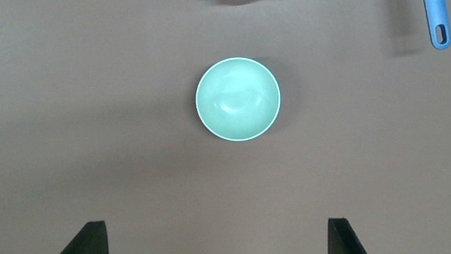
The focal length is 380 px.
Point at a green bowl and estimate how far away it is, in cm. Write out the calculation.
Location: (237, 94)
Endpoints: (196, 98), (280, 98)
Apparent size = 280 - 196 = 84 px
Actual size ≈ 13.8 cm
Depth = focal length × actual size / apparent size = 380 × 13.8 / 84 = 62.4 cm
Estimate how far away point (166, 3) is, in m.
0.617
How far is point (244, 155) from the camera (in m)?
0.656
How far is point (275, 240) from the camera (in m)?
0.678
